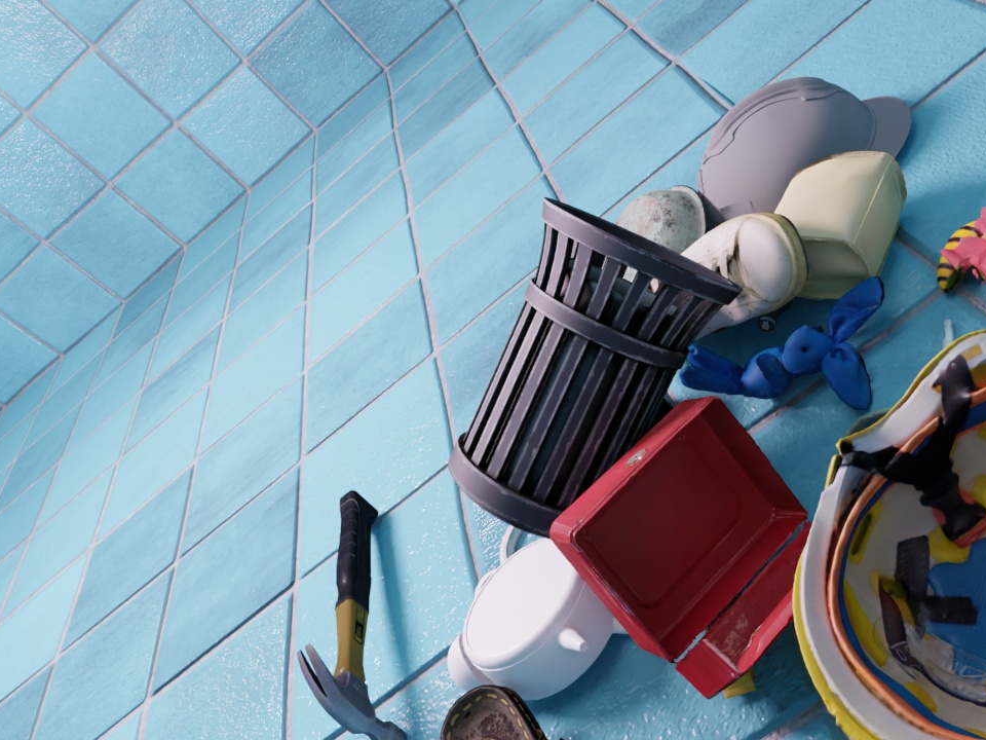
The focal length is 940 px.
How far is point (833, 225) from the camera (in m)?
0.80
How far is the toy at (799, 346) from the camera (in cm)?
78.4
